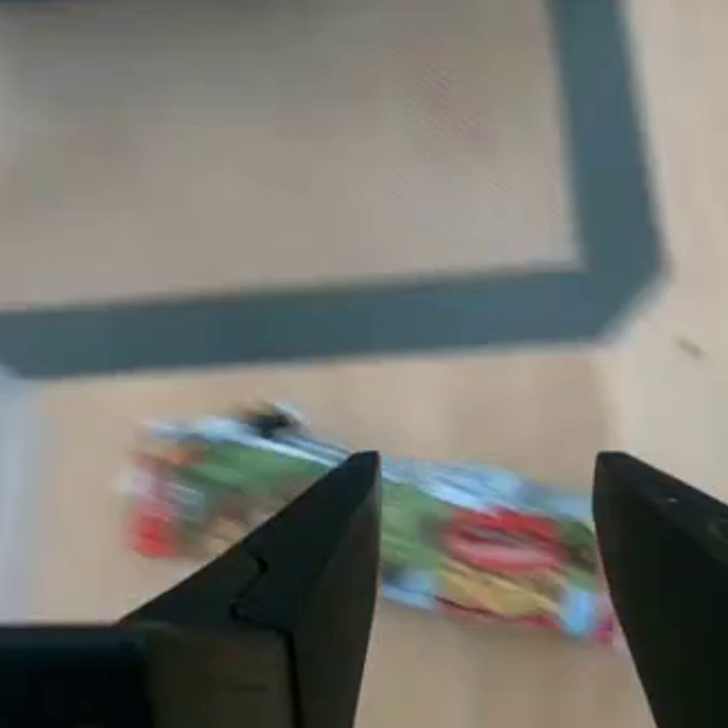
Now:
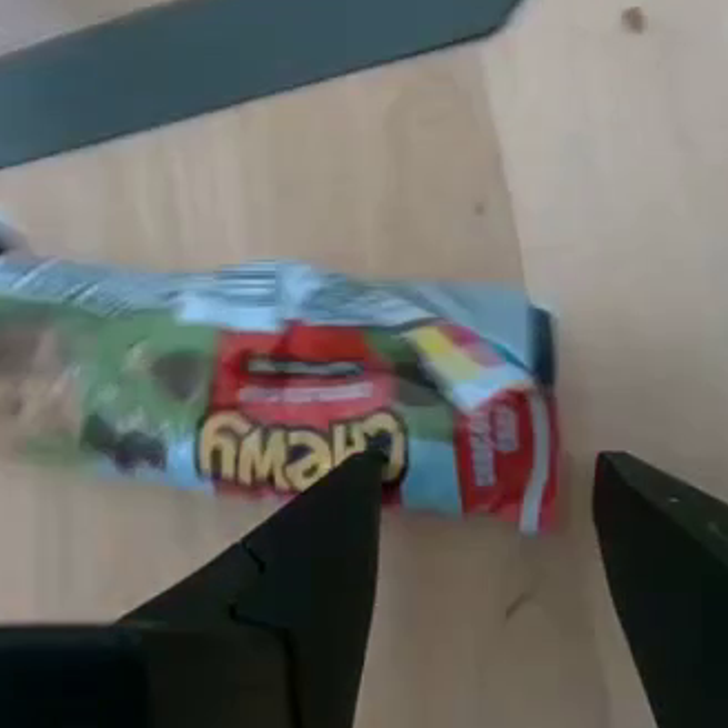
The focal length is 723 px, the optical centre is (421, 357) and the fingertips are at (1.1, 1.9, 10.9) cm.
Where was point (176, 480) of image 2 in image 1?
[411, 600]
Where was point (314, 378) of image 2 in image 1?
[508, 543]
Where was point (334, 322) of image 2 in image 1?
[525, 510]
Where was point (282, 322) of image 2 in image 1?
[489, 505]
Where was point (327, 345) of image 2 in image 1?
[520, 523]
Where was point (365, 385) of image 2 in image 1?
[542, 551]
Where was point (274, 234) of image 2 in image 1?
[465, 444]
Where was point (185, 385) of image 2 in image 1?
[428, 538]
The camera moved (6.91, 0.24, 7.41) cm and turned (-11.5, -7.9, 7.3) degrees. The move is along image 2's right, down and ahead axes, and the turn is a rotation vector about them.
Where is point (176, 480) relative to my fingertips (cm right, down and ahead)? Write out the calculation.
In image 1: (411, 600)
Lens distortion: small
With the camera's turn undone = (411, 600) rotated by (11.5, 7.9, -7.3) degrees = (530, 442)
Parallax in x = 530 - 176 = 354 px
Pixels from centre = 530 - 421 = 109 px
Depth = (focal length · move right - pixels from centre · move ahead) / parallax = (723 · 6.91 - 109 · 7.41) / 354 = (4995.93 - 807.69) / 354 = 4188.24 / 354 = 11.8 cm
Right of the camera = (x - centre x) · depth / focal length = (176 - 421) · 11.8 / 723 = -4.0 cm
Down from the camera = (y - centre y) · depth / focal length = (480 - 357) · 11.8 / 723 = 2.0 cm
From the fingertips = (right, down, depth) - fingertips = (-4.0, 2.0, 11.8) - (1.1, 1.9, 10.9) = (-5.1, 0.1, 0.9) cm
Is that point where the fingertips would close? no
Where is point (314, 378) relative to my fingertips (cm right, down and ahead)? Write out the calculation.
In image 1: (508, 543)
Lens distortion: small
With the camera's turn undone = (508, 543) rotated by (11.5, 7.9, -7.3) degrees = (621, 378)
Parallax in x = 621 - 314 = 307 px
Pixels from centre = 621 - 421 = 200 px
Depth = (focal length · move right - pixels from centre · move ahead) / parallax = (723 · 6.91 - 200 · 7.41) / 307 = (4995.93 - 1482) / 307 = 3513.93 / 307 = 11.4 cm
Right of the camera = (x - centre x) · depth / focal length = (314 - 421) · 11.4 / 723 = -1.7 cm
Down from the camera = (y - centre y) · depth / focal length = (378 - 357) · 11.4 / 723 = 0.3 cm
From the fingertips = (right, down, depth) - fingertips = (-1.7, 0.3, 11.4) - (1.1, 1.9, 10.9) = (-2.8, -1.6, 0.5) cm
Is that point where the fingertips would close? maybe
